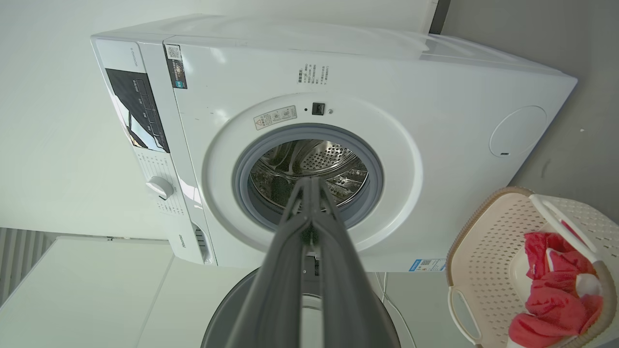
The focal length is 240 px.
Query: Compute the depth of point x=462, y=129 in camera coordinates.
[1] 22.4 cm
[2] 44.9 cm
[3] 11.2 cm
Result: [2] 44.9 cm
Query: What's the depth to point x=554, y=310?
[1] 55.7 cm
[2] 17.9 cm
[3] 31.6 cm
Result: [3] 31.6 cm
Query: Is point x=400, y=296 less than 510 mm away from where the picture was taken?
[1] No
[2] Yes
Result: [1] No
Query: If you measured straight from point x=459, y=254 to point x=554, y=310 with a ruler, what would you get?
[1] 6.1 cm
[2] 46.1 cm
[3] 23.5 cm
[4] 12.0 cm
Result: [3] 23.5 cm
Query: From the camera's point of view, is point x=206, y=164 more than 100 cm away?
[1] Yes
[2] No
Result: [2] No
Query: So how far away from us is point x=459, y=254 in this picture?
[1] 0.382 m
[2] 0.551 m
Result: [2] 0.551 m
